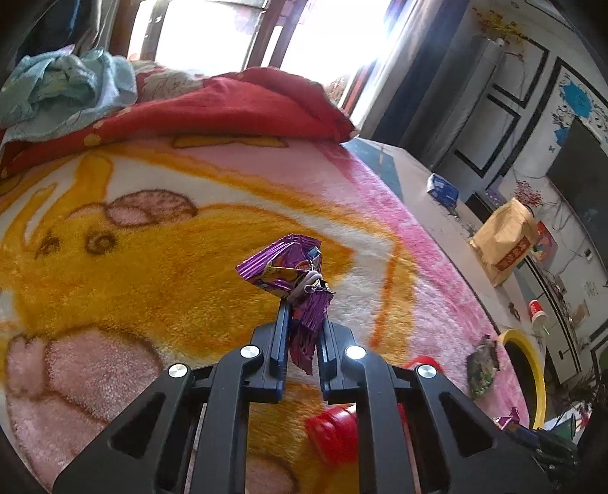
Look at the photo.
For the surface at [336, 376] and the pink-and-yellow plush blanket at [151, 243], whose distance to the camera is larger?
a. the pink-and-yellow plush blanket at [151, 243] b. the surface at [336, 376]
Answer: a.
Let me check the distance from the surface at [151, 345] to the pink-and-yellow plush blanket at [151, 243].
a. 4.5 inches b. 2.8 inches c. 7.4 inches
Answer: b.
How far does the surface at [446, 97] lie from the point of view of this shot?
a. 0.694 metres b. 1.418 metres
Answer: b.
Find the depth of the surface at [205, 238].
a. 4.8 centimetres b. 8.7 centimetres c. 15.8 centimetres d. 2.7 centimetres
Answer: c.
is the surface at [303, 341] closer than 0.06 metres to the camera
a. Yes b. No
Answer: b.
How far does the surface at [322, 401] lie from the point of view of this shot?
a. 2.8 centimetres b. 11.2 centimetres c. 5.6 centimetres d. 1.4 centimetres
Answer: b.
